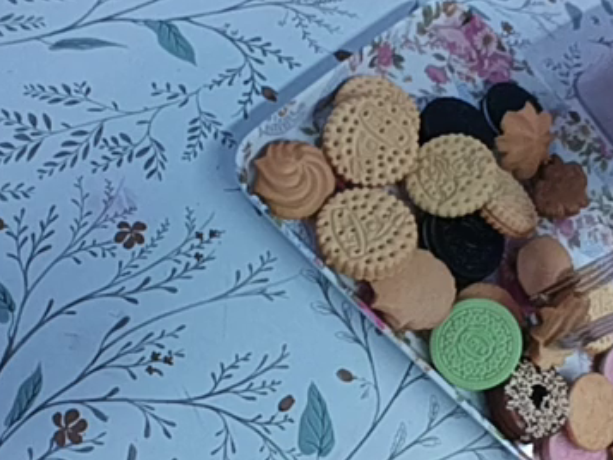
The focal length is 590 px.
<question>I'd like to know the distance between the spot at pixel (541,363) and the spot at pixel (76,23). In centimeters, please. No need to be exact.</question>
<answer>About 30 cm.</answer>
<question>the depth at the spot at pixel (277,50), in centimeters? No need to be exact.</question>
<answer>Approximately 32 cm.</answer>
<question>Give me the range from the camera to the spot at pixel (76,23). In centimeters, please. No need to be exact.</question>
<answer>I'd say 29 cm.</answer>
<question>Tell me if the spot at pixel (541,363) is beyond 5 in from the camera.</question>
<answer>yes</answer>
